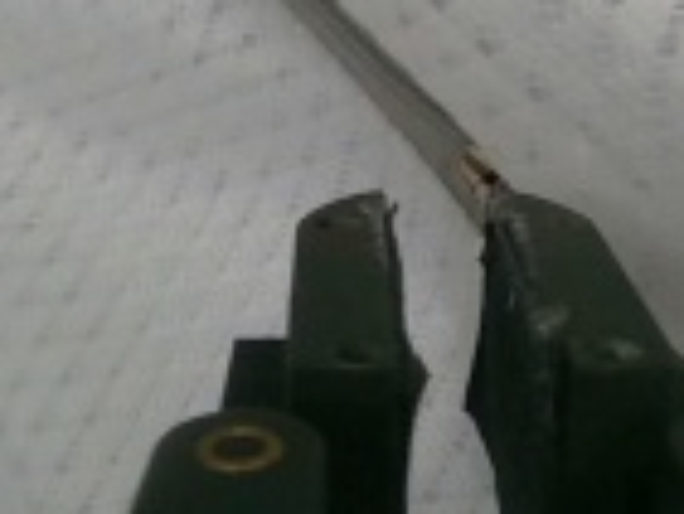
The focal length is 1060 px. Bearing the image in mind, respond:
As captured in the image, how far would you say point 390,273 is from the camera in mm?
85

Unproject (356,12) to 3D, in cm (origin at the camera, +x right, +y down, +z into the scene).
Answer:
(0.2, -2.9, 12.3)

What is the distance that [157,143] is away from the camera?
14.6 cm

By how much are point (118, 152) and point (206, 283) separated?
27 mm

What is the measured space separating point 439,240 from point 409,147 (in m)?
0.013

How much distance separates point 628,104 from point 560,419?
0.041 metres

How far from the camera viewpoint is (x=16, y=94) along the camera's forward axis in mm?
159

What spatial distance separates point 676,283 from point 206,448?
0.058 m

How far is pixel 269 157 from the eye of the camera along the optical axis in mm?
138

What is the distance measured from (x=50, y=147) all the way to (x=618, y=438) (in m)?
0.104

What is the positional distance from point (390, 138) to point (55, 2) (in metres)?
0.064

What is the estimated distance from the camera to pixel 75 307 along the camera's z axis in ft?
0.449

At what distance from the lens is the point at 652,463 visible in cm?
7.1

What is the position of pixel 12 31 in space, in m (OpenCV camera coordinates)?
(-0.051, -0.035, 0.164)

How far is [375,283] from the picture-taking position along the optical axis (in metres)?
0.084

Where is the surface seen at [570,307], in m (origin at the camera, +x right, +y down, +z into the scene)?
(0.017, 0.004, 0.078)

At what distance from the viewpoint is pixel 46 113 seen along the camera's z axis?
15.5 cm

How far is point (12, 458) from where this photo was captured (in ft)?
0.428
